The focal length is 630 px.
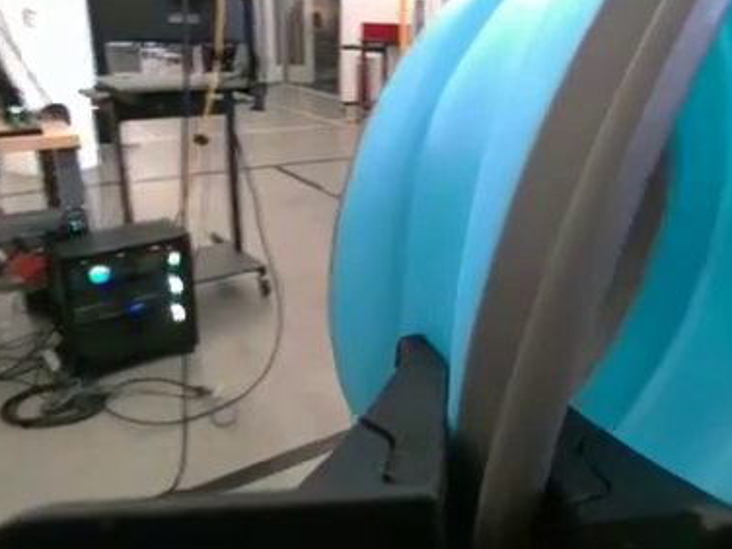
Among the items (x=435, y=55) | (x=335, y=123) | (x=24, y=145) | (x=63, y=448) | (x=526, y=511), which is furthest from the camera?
(x=335, y=123)

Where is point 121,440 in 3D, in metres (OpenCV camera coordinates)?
(-0.768, 0.525, 2.042)

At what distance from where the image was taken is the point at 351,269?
0.133 metres

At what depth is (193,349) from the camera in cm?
259.7

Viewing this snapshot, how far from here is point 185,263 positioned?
2.499 meters

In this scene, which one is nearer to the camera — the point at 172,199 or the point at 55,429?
the point at 55,429

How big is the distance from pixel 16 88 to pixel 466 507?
3.004 meters

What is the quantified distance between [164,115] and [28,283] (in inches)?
35.50

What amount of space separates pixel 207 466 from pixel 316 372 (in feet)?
2.026

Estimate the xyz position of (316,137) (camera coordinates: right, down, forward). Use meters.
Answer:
(-0.430, -1.216, 5.580)

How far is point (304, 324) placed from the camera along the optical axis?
2.808 meters

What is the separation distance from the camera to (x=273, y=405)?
2236mm

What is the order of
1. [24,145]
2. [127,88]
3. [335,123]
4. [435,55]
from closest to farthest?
[435,55]
[24,145]
[127,88]
[335,123]

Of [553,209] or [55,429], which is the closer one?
[553,209]

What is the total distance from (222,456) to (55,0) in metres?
3.095

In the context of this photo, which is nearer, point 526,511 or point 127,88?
point 526,511

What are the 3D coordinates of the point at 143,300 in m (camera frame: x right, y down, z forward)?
(-0.837, 0.098, 2.429)

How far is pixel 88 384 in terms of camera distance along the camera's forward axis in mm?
2339

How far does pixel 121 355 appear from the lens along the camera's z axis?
2.426 metres

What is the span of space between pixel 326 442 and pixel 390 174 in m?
2.002

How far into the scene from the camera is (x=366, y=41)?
543.5 centimetres

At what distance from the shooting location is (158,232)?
2.491 metres

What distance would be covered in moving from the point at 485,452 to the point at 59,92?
10.463ft
